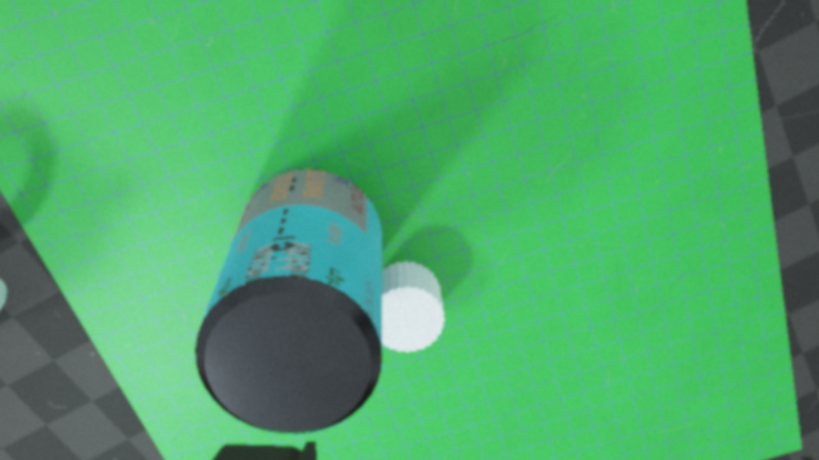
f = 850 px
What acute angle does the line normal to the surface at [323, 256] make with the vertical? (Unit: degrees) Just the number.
90
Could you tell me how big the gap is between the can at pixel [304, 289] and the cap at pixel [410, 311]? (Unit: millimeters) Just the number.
5
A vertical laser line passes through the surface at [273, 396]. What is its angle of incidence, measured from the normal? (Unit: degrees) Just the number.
0
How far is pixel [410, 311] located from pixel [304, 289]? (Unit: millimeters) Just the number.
116
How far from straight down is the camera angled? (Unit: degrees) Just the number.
23
